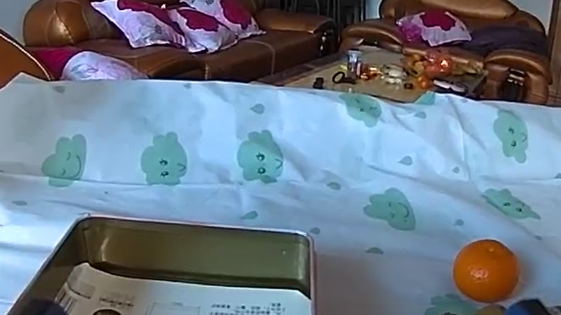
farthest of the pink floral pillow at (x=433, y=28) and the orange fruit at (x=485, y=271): the pink floral pillow
